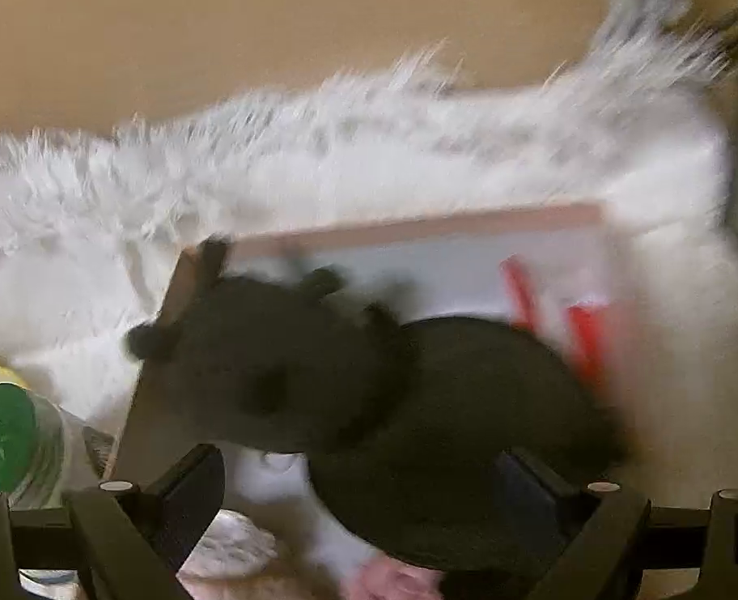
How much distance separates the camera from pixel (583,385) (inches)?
8.5 in
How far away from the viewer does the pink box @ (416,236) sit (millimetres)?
262 mm
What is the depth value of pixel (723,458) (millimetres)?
211 mm
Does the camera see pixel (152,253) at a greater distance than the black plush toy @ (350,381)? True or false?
true
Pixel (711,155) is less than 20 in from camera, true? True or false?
true
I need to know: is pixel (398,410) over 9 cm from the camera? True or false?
true
